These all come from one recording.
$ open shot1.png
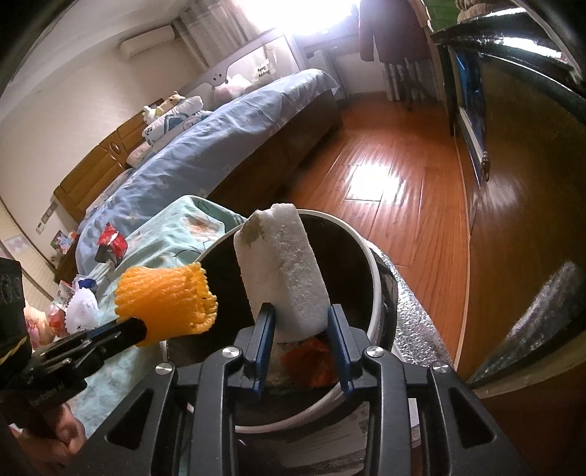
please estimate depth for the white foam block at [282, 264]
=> I'd say 114 mm.
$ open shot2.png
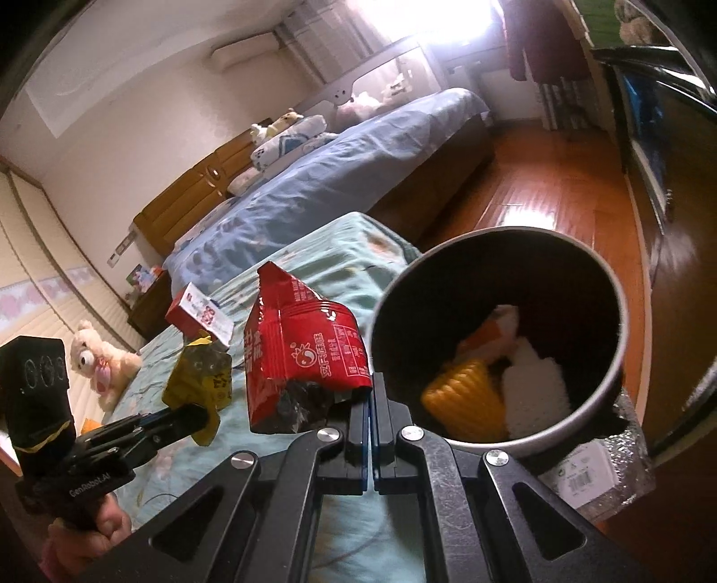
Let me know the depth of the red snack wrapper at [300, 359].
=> Depth: 106 mm.
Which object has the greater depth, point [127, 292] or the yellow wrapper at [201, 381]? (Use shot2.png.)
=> Point [127, 292].
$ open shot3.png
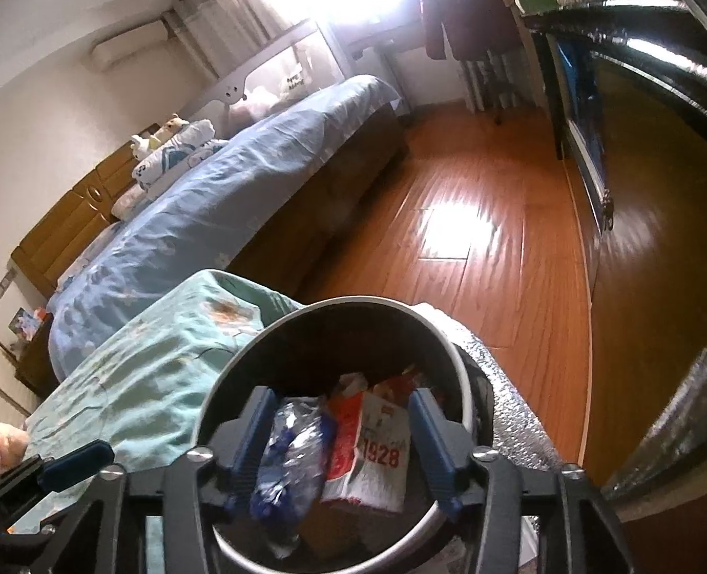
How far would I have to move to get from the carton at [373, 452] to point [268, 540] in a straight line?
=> Around 99 mm, point to point.
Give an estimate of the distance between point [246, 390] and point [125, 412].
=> It's about 142 mm.
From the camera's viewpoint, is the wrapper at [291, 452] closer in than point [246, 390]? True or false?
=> True.
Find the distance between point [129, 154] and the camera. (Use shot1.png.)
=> 1875 mm.
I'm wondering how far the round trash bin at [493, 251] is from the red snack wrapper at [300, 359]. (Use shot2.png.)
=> Estimated: 221 mm.
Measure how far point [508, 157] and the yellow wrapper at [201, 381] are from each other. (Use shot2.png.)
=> Looks like 1905 mm.
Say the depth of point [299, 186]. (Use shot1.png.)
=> About 1179 mm.
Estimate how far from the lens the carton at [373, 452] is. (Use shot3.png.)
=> Maybe 198 mm.
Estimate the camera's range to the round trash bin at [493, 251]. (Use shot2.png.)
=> Looks like 248 mm.
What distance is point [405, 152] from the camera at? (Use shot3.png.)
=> Maybe 1683 mm.
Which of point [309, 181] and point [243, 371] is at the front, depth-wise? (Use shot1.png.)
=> Point [243, 371] is closest.
